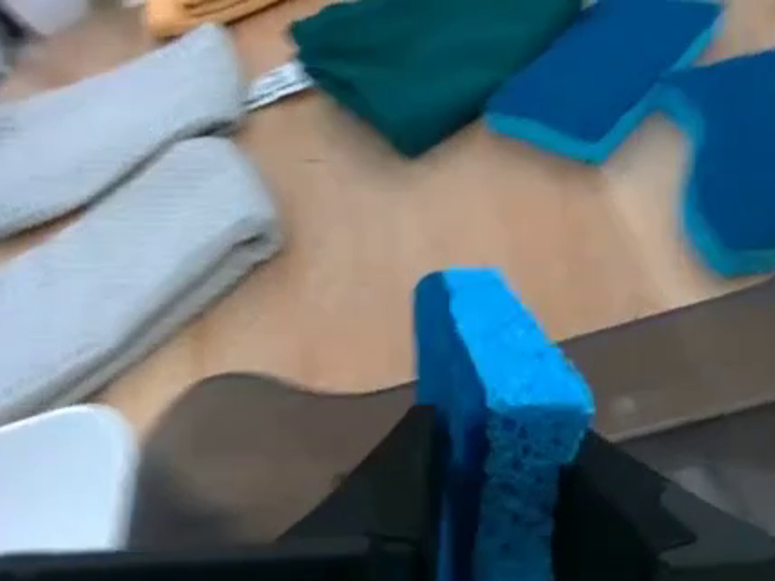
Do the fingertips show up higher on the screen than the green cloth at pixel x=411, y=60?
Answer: No
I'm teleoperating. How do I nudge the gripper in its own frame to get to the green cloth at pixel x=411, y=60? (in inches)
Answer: Left 0.9 in, up 3.2 in, forward 9.3 in
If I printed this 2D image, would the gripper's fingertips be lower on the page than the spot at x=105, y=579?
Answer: No
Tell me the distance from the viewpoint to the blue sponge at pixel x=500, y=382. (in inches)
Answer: 3.2 in
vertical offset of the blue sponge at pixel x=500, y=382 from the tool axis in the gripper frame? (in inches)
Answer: Up 0.8 in
